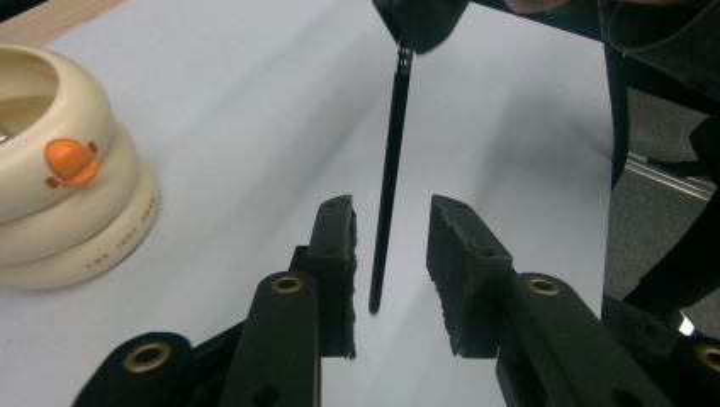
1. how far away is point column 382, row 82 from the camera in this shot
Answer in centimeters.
Looks like 35 centimeters.
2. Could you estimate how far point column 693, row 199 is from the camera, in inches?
The camera is 47 inches from point column 693, row 199.
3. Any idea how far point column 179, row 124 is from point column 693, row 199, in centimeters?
They're about 155 centimeters apart.
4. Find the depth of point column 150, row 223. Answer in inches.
I'd say 9 inches.
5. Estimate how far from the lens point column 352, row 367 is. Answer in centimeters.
Somewhere near 20 centimeters.
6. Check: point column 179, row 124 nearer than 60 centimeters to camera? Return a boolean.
true
